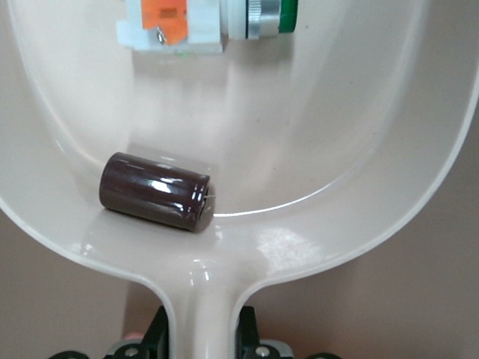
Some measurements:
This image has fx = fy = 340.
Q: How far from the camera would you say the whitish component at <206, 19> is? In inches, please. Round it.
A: 6
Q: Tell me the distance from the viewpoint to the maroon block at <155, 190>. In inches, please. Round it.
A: 7
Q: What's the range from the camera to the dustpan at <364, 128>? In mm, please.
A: 176
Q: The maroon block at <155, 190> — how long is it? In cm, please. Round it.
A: 6
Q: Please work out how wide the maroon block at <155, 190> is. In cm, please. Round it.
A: 3
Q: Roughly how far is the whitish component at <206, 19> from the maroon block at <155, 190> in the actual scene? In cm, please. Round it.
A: 9
